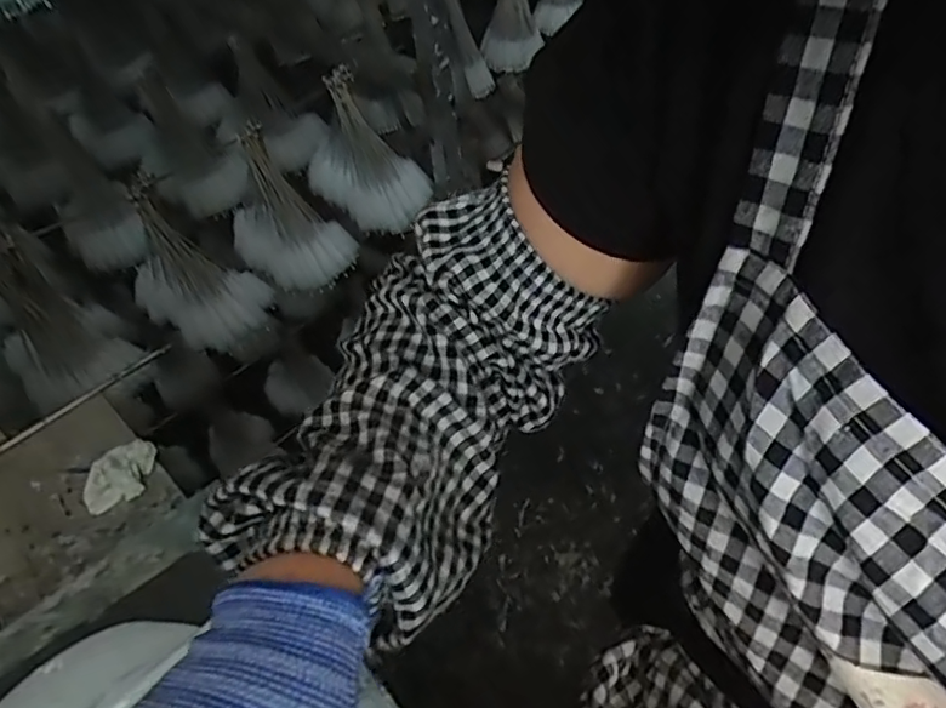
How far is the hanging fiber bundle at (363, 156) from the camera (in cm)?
97.9
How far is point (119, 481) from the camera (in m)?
0.502
